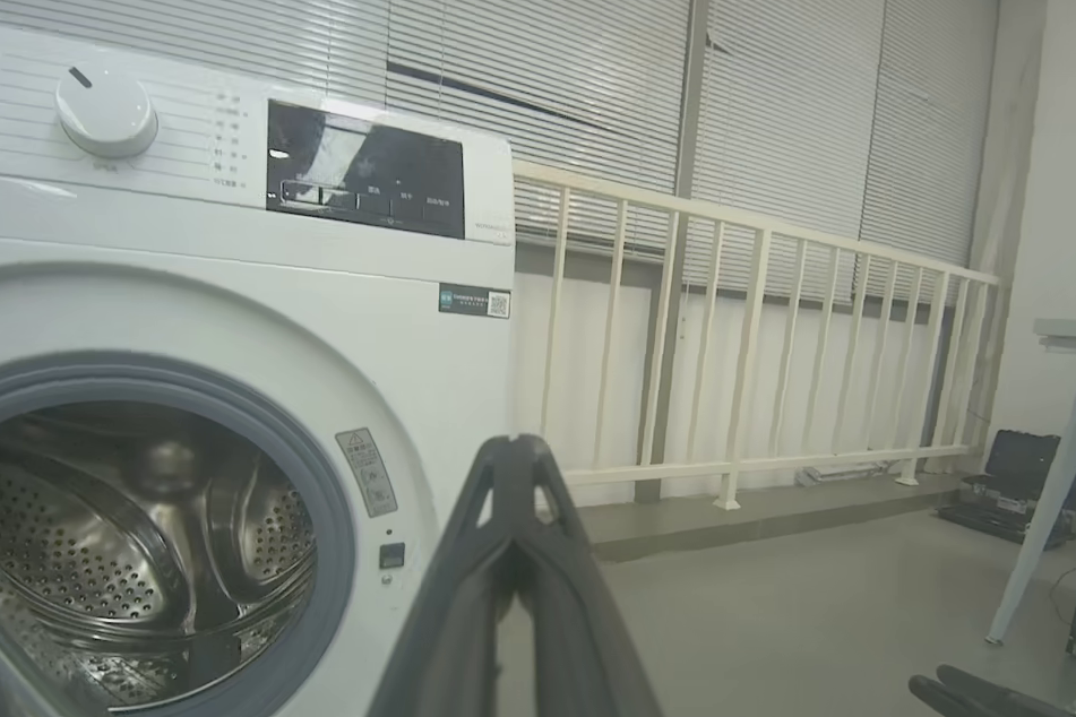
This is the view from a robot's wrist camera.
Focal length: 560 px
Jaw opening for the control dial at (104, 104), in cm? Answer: 5.6 centimetres
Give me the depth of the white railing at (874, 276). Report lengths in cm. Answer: 200.2 centimetres
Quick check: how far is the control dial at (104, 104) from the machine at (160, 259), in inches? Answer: 3.8 inches
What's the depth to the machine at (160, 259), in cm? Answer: 37.1 centimetres
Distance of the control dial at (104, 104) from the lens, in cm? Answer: 33.4 centimetres
